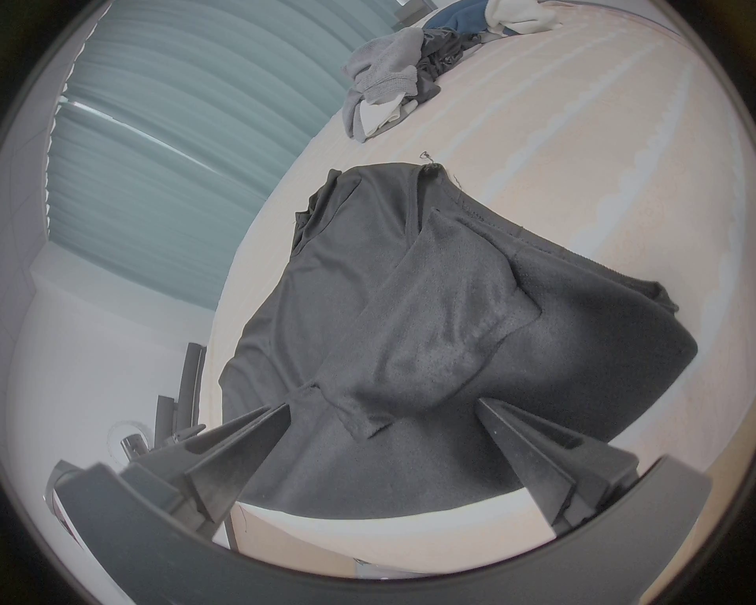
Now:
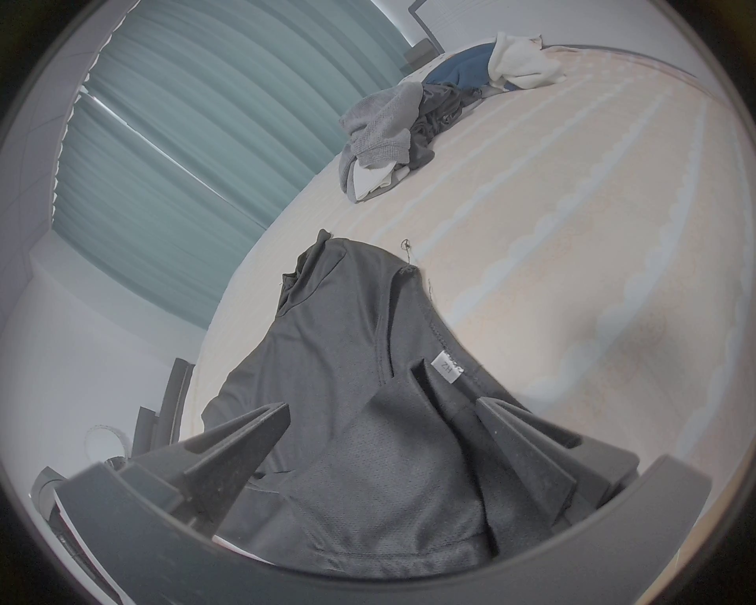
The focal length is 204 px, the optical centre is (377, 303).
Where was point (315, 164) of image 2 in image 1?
[313, 130]
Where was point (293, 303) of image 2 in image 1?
[308, 238]
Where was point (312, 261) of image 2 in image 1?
[325, 197]
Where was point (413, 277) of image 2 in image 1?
[438, 176]
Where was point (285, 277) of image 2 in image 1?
[298, 215]
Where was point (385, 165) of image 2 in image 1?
[393, 97]
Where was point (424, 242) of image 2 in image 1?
[443, 151]
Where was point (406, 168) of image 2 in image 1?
[414, 101]
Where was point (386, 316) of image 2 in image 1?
[414, 210]
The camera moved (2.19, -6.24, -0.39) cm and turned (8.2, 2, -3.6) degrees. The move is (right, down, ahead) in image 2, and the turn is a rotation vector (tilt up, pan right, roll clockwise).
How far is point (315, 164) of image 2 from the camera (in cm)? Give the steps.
Same point in image 1: (313, 130)
Lens distortion: too large to triangulate
Depth ≈ 124.1 cm
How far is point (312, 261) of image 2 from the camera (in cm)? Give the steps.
Same point in image 1: (325, 197)
Lens distortion: too large to triangulate
Depth ≈ 31.8 cm
